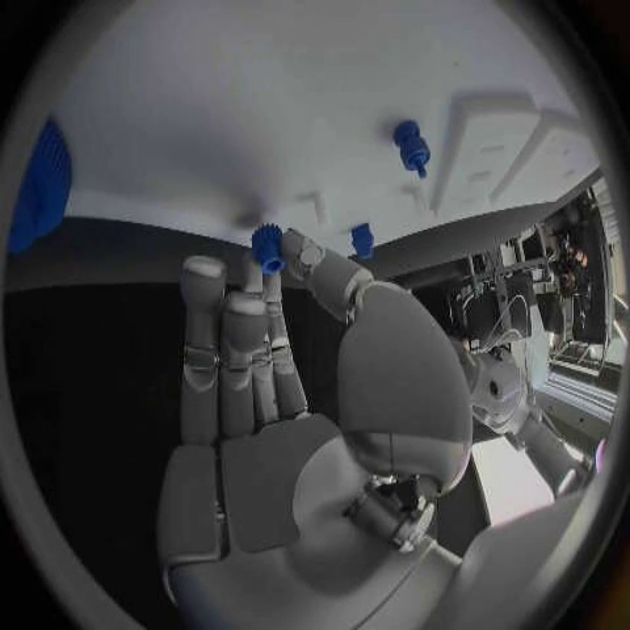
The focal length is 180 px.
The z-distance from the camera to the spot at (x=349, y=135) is 64 millimeters.
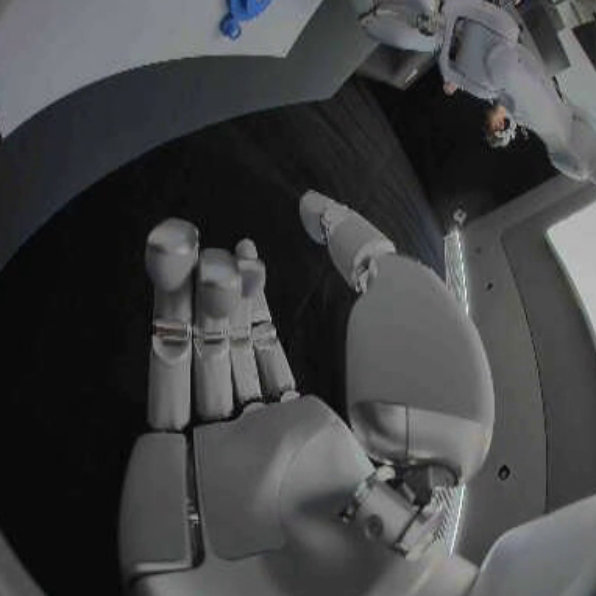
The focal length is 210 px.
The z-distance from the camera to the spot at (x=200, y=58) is 168 millimeters.
